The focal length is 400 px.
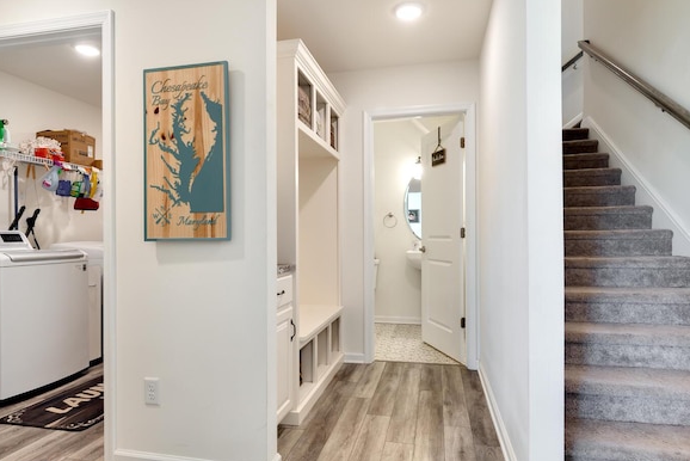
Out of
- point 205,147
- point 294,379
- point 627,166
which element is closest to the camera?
point 205,147

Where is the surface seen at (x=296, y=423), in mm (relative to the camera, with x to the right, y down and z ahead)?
(-268, 1071, 2211)

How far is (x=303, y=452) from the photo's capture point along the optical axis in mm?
1928

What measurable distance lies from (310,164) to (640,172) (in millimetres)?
2401

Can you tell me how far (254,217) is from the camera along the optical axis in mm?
1676

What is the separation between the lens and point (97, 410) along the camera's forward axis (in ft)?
7.98

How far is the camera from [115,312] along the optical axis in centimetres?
179

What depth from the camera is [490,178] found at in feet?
8.37

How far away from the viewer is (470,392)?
2688 mm

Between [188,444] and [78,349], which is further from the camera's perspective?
[78,349]

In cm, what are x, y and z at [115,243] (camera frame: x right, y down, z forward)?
(-103, 6, 180)

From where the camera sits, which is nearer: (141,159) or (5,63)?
(141,159)

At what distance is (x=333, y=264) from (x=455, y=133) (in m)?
1.51

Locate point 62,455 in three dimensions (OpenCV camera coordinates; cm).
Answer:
(-135, 107, 190)

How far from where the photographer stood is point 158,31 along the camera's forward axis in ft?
5.78

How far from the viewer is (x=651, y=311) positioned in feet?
6.87

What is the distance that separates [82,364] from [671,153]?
4296 mm

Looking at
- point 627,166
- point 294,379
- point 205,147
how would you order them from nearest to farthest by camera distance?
point 205,147
point 294,379
point 627,166

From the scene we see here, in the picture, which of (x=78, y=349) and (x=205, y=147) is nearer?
(x=205, y=147)

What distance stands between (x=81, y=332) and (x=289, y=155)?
2.22 meters

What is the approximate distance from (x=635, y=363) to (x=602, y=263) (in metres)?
0.63

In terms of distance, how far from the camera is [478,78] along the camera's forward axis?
10.4 feet

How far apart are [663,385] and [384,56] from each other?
2.71 metres
